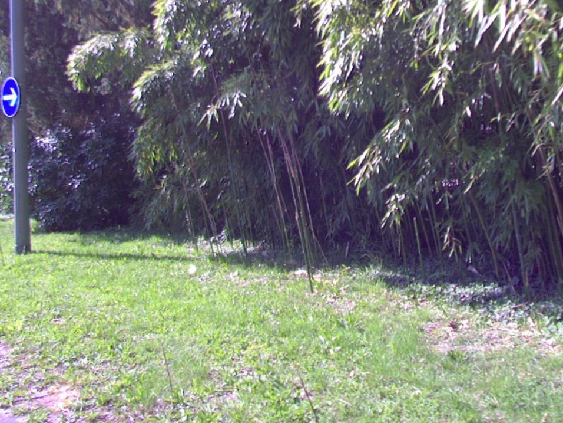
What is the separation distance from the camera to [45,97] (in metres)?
12.1

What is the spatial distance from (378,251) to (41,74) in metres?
8.27

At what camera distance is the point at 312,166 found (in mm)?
7767

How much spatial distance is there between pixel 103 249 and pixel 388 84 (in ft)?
19.9

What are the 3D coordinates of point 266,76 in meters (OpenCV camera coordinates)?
(-0.19, -1.70, 7.58)

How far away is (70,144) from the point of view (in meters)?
12.4

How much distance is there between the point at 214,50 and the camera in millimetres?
7371

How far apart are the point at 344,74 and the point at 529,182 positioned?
2509mm

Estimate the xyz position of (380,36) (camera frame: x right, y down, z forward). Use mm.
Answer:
(847, -1457, 4905)

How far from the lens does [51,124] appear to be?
42.9 ft

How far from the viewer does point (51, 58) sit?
1444 centimetres

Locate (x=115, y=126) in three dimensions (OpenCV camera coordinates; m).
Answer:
(-3.42, -1.74, 12.51)

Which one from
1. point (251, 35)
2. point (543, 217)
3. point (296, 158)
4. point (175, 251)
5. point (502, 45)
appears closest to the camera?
point (502, 45)

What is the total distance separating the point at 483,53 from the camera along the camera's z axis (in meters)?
4.44

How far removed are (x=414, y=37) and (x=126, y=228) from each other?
8.69m

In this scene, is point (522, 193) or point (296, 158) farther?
point (296, 158)

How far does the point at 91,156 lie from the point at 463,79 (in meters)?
8.93

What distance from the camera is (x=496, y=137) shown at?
17.6ft

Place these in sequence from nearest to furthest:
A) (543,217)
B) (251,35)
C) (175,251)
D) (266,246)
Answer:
(543,217) < (251,35) < (266,246) < (175,251)

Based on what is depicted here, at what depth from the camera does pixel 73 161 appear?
12524 mm

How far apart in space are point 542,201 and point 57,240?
29.8ft

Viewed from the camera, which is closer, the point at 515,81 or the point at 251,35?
the point at 515,81
